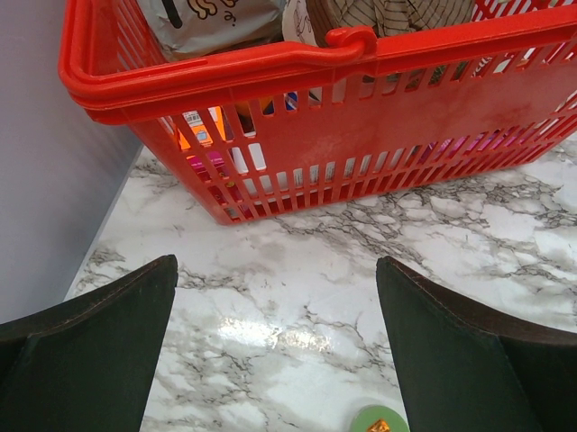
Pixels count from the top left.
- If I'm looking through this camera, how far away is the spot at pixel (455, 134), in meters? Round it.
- 0.30 m
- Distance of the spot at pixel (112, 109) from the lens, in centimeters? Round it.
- 18 cm
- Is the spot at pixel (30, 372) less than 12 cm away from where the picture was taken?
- Yep
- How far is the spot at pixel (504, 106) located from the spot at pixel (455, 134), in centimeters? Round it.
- 4 cm
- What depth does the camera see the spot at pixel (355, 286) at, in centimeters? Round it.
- 37 cm
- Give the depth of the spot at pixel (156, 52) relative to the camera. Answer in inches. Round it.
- 13 in
